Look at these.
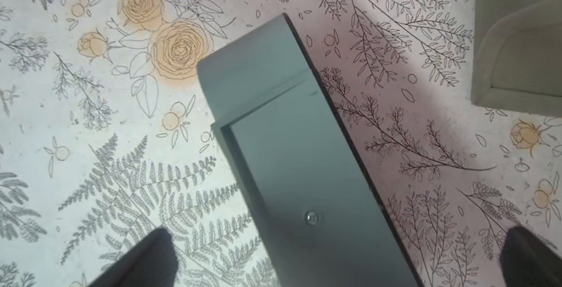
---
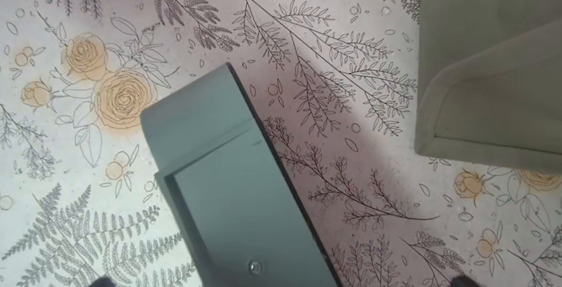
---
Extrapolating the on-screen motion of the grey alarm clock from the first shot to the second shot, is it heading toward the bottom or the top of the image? the bottom
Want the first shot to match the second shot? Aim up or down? up
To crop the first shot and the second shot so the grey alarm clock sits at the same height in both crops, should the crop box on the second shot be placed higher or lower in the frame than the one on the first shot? lower
